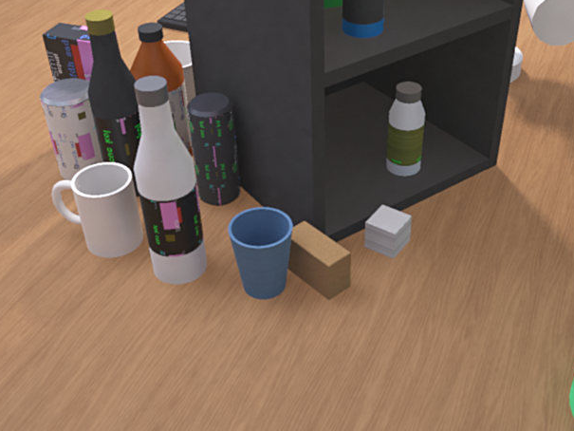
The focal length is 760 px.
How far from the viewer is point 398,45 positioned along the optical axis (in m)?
0.78

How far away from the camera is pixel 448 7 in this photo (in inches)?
33.42

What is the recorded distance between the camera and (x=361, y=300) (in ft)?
2.65

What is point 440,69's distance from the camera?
3.248 feet

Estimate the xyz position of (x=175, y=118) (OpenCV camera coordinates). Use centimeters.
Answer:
(-14.3, -12.5, 97.6)

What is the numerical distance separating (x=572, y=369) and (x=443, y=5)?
0.42 m

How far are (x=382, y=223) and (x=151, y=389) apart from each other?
30.8 centimetres

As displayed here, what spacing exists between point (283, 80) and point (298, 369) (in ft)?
0.95

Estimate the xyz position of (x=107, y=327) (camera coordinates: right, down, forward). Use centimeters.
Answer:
(-18.5, 11.5, 79.0)

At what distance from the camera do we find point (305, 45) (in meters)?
0.71

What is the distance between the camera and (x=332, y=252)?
794mm

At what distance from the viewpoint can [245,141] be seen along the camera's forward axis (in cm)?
91.1

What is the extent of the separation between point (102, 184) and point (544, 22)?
588 mm

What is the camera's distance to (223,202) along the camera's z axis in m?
0.94
